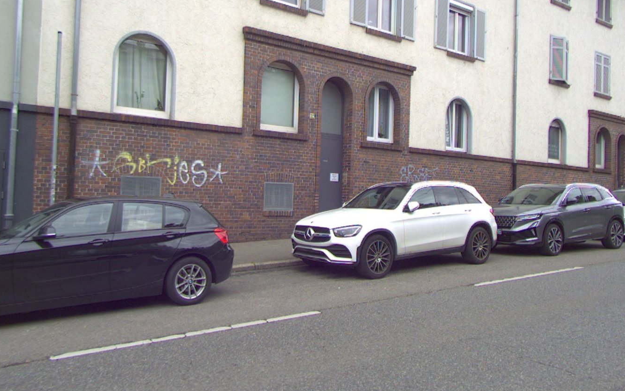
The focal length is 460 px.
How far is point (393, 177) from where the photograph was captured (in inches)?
557

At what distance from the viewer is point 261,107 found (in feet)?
38.6

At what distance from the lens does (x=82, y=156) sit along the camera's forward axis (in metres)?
8.88

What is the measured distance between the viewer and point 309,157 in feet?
40.3

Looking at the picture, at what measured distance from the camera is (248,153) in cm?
1116

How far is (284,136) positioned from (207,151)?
2201 millimetres

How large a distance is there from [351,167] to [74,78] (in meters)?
7.48

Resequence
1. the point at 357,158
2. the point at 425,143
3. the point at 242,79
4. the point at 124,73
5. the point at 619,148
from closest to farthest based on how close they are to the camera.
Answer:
the point at 124,73 → the point at 242,79 → the point at 357,158 → the point at 425,143 → the point at 619,148

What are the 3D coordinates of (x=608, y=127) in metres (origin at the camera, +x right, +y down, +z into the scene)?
(13.23, -2.98, 22.08)

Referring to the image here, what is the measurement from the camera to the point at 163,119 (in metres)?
9.83

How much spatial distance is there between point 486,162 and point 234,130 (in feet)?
32.4

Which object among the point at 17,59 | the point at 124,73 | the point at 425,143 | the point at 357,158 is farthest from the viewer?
the point at 425,143

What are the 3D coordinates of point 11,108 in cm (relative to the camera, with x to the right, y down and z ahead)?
(-564, -155, 804)

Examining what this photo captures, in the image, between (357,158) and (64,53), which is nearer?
(64,53)

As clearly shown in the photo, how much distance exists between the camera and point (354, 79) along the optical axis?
13106 millimetres

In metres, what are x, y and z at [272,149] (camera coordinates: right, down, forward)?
(-1.04, -1.13, 11.57)

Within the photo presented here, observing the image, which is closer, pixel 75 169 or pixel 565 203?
pixel 75 169

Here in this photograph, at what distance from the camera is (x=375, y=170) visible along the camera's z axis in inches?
542

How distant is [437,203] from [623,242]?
6668 millimetres

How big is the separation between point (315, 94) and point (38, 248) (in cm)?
862

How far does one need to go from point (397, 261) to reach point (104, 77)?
23.1 ft

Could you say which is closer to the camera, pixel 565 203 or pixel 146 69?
pixel 146 69

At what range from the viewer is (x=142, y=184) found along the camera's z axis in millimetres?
9605
